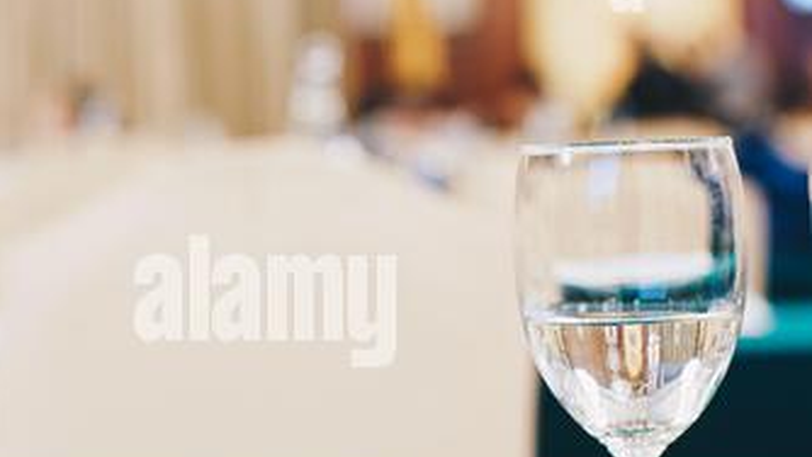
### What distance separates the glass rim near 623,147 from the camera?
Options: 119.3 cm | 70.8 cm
119.3 cm

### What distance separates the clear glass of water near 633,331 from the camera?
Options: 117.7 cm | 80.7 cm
117.7 cm

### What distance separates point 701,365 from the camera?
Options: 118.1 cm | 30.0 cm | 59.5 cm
118.1 cm

